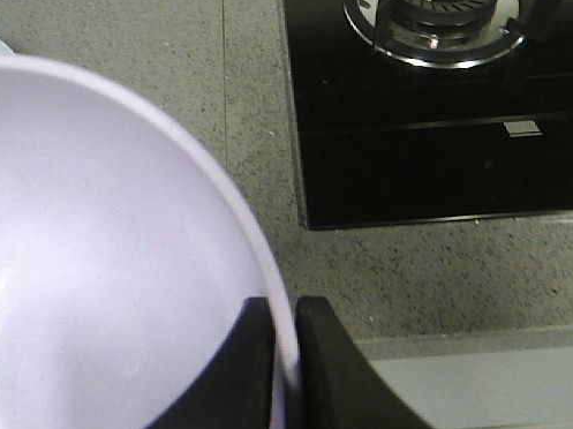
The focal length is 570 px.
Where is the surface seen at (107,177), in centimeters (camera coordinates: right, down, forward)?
(-4.6, -1.0, 14.7)

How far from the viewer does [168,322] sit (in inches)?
5.89

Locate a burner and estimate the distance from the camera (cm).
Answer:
(435, 1), 51.2 cm

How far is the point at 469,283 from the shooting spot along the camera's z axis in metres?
0.392

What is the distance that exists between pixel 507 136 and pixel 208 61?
0.854 ft

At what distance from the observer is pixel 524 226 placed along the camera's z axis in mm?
414

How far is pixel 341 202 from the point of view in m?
0.421

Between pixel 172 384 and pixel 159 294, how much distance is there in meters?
0.023

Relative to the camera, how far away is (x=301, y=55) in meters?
0.502

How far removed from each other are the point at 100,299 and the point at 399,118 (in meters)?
0.357

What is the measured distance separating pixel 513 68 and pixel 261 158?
23.8 cm

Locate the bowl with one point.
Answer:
[69,283]

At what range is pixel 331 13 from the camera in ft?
1.751

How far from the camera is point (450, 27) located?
19.77 inches

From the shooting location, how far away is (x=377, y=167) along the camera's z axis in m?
0.439

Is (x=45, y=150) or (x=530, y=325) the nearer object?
(x=45, y=150)

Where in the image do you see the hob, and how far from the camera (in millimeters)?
(462,111), 470 millimeters

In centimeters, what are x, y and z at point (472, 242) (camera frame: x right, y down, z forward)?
(13.2, 2.0, 40.7)

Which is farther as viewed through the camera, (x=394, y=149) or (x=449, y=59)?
(x=449, y=59)
